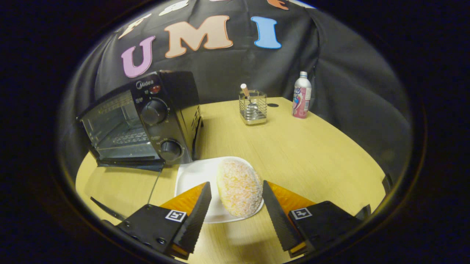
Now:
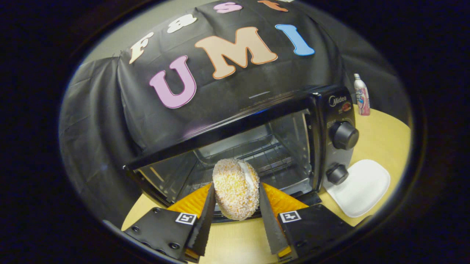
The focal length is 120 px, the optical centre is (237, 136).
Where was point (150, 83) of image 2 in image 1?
[121, 56]
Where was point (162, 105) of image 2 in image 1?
[123, 74]
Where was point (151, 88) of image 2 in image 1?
[121, 60]
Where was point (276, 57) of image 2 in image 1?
[230, 44]
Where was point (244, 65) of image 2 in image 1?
[195, 48]
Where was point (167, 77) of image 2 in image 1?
[135, 52]
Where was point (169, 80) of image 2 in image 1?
[135, 55]
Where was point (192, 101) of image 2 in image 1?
[145, 73]
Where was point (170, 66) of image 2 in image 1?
[140, 43]
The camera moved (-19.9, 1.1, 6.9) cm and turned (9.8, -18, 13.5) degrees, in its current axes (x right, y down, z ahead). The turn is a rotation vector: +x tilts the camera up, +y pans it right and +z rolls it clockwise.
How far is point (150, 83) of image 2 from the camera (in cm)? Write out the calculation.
In image 1: (121, 56)
Lens distortion: too large to triangulate
Estimated depth: about 51.1 cm
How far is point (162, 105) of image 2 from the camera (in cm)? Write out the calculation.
In image 1: (123, 74)
Lens distortion: too large to triangulate
Estimated depth: about 57.1 cm
